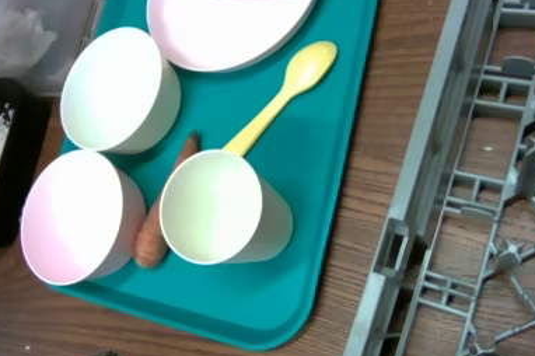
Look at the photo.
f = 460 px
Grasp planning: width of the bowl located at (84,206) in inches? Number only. 4.9
